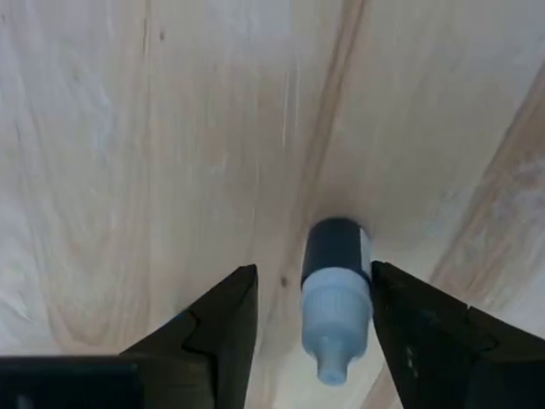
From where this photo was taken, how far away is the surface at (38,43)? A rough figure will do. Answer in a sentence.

The estimated depth of the surface at (38,43) from the camera is 102 mm.

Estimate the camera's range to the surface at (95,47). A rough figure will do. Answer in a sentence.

The z-distance from the camera to the surface at (95,47) is 100 mm.

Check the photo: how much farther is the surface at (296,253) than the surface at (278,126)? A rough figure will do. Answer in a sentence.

Measured from the camera, the surface at (296,253) sits behind the surface at (278,126) by 21 mm.

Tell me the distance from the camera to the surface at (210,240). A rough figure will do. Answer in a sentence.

The distance between the lens and the surface at (210,240) is 127 mm.

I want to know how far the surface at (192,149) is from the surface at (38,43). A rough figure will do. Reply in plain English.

Straight-line distance, the surface at (192,149) to the surface at (38,43): 50 mm.

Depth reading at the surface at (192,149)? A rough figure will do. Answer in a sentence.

The estimated depth of the surface at (192,149) from the camera is 110 mm.

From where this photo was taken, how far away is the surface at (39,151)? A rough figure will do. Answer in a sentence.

The range from the camera to the surface at (39,151) is 120 mm.

